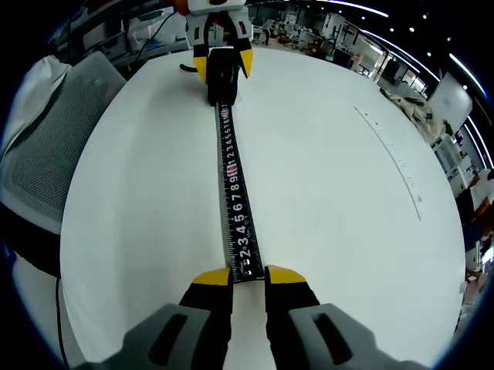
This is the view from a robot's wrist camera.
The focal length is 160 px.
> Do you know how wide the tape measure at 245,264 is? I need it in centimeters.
2.3 cm.
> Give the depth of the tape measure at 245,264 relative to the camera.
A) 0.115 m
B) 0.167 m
A)
